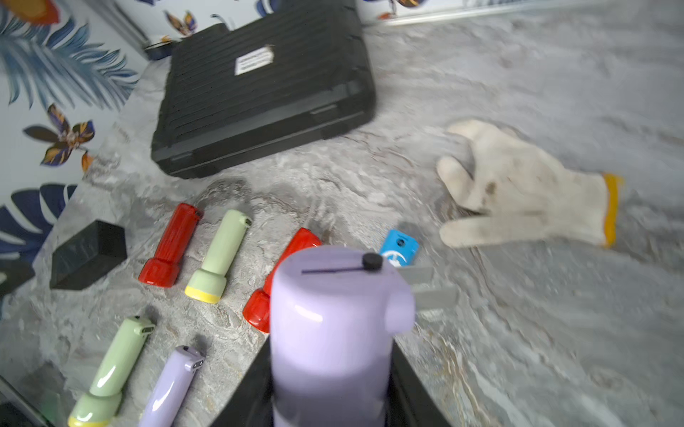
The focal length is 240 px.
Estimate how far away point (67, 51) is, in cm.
55.6
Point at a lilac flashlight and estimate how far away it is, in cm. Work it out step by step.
Pixel: (184, 362)
Opposite edges: (157, 382), (184, 396)
Span in pixels = √((184 − 157)² + (396 − 382)²) = 30 px
Physical span ≈ 3.6 cm
Distance from the camera = focal length × physical span / span in pixels = 240 × 3.6 / 30 = 28.8 cm
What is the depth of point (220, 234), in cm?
33.8
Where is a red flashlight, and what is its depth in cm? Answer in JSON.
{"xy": [160, 270], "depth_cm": 34.8}
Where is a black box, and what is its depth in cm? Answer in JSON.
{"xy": [231, 119], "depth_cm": 35.2}
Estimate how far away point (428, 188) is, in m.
0.312
